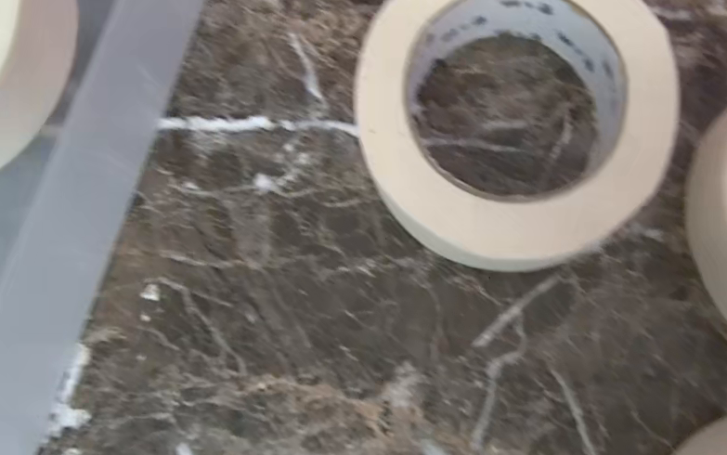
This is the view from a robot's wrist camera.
**How far away does pixel (498, 13) sit from the point where this was shot? Roughly is fine. Say it as you would aloud.**
twenty-five centimetres

**What's the range from the camera to pixel (85, 311)? Roughly is fine. Say it as you would aloud.**
twenty-six centimetres

**dist pixel (85, 311) to pixel (356, 251)? Roughly is fine. Say it as you would aloud.**
eleven centimetres

**Tell me the distance between pixel (118, 453) and pixel (498, 13). Roughly is fine. Say it as you would aloud.**
twenty-two centimetres

**Using depth, how far is pixel (469, 84) from pixel (640, 346)? Roughly is fine. Say it as you would aloud.**
twelve centimetres

**Has pixel (604, 192) got more than 50 centimetres of space between it and the camera? (yes/no)**
no

**So how far away from us is pixel (118, 453) in this picture? Roughly is fine. Say it as you would aloud.**
twenty-five centimetres

